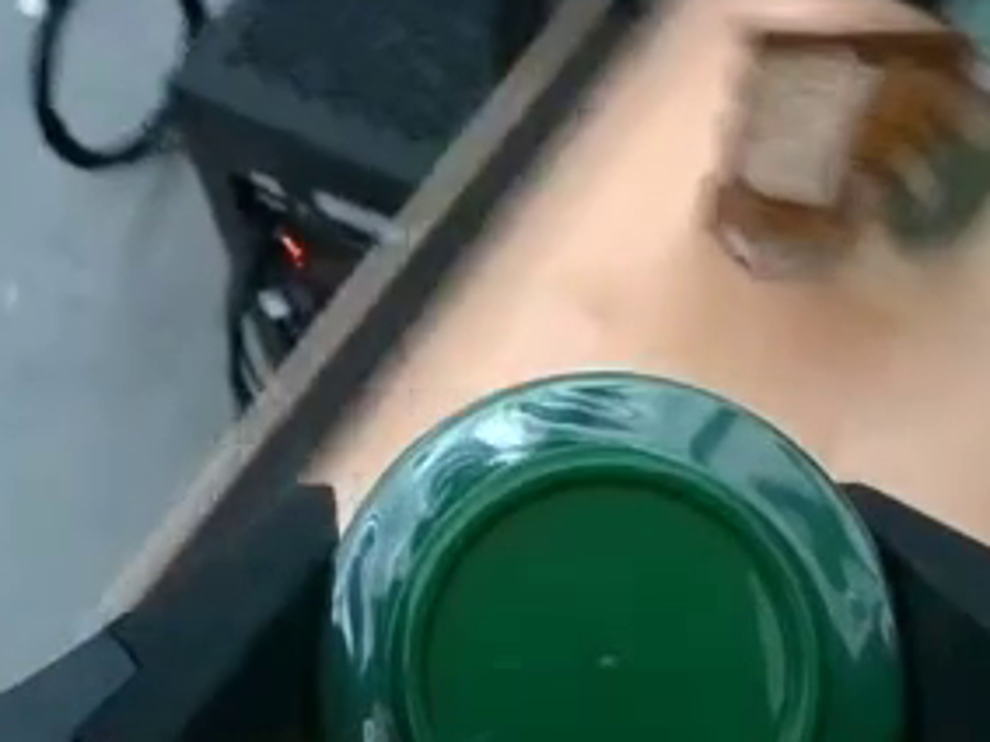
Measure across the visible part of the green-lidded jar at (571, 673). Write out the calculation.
True size ≈ 4.3 cm
Edges: (320, 673), (904, 673)
Apparent size = 904 − 320 = 584 px
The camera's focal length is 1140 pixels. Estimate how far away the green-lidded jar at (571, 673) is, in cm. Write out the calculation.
Depth = focal length × true size / apparent size = 1140 × 4.3 / 584 = 8.4 cm
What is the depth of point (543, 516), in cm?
8.3
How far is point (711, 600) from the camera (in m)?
0.08
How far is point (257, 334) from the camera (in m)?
1.05
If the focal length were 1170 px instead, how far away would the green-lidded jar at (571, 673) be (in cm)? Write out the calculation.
Depth = focal length × true size / apparent size = 1170 × 4.3 / 584 = 8.6 cm
